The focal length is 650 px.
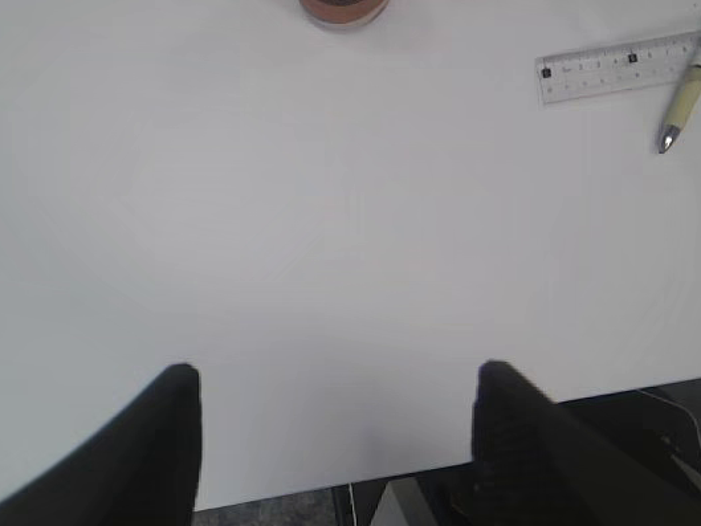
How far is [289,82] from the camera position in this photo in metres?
0.383

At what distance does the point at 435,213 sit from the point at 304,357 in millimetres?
114

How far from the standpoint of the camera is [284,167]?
38.1 cm

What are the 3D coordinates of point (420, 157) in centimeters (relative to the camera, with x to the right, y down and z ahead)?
(4.2, -6.3, 38.6)

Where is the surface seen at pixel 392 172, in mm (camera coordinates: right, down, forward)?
(25, -53, 385)

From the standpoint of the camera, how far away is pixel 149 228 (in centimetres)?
37.6

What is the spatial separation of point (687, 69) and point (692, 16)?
35 millimetres

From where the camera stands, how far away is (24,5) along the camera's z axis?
0.376m

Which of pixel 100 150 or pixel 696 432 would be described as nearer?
pixel 100 150

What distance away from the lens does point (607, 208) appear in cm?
39.1

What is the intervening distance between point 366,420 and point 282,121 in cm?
18.2

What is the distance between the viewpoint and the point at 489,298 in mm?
386

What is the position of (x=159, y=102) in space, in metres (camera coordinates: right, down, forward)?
(-0.113, -0.095, 0.378)

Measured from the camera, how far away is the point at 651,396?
1.105 m

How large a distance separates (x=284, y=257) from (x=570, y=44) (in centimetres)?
21.3

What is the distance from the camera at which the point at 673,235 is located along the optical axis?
0.393 m

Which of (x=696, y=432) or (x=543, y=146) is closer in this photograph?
(x=543, y=146)

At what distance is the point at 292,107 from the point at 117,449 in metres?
0.318

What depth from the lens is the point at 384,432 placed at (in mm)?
381

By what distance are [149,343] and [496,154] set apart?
9.10 inches

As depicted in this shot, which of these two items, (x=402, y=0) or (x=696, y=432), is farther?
(x=696, y=432)
